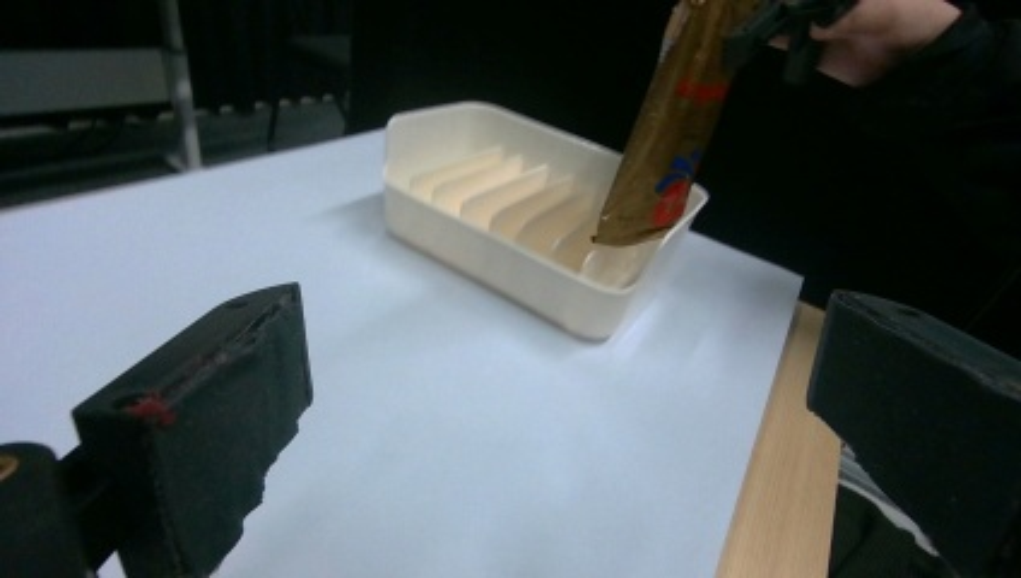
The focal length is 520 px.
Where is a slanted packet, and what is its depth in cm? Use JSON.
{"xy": [644, 208], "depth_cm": 34.4}
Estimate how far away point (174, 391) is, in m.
0.057
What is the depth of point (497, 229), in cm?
37.6
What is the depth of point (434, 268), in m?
0.415
